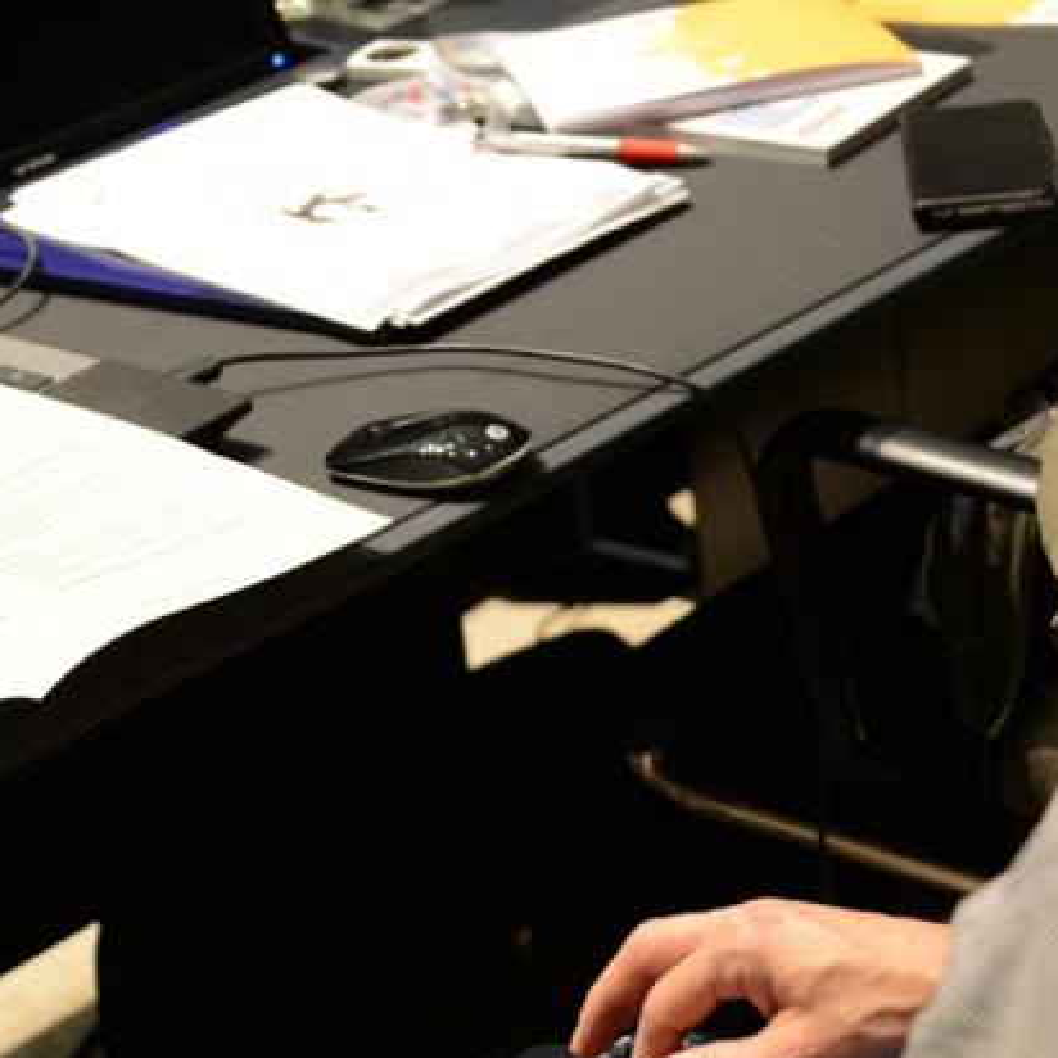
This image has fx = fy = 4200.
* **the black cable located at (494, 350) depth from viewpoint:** 5.2 ft
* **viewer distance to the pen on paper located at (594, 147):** 5.8 ft
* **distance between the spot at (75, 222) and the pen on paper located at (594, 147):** 0.7 ft
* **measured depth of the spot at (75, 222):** 5.7 ft
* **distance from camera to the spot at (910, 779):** 5.4 ft
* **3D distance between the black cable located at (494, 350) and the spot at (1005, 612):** 0.7 ft
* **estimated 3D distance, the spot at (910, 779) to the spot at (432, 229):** 1.0 ft
